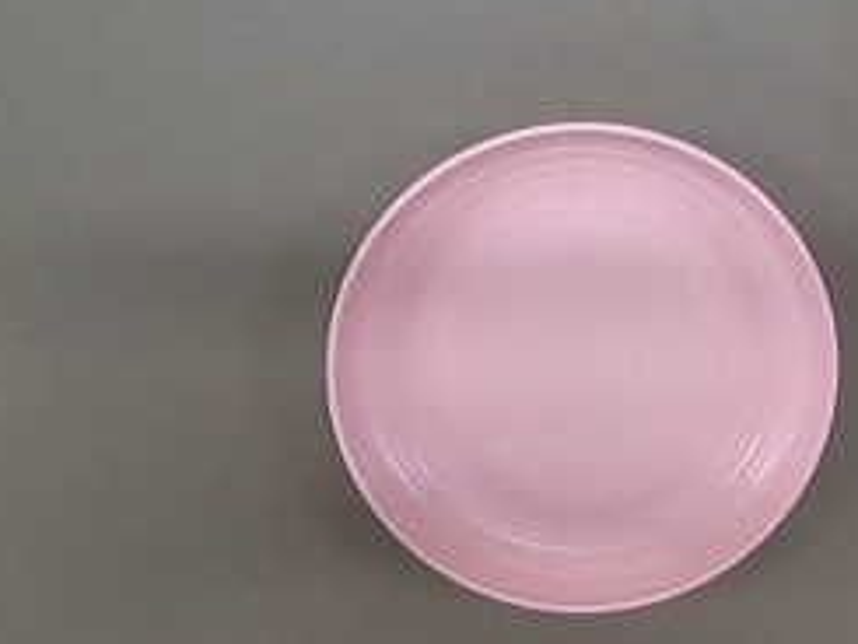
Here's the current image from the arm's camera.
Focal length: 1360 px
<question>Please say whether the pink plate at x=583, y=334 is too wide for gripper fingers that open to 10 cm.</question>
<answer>Yes.</answer>
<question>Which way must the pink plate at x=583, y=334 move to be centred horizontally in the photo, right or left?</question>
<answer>Left.</answer>
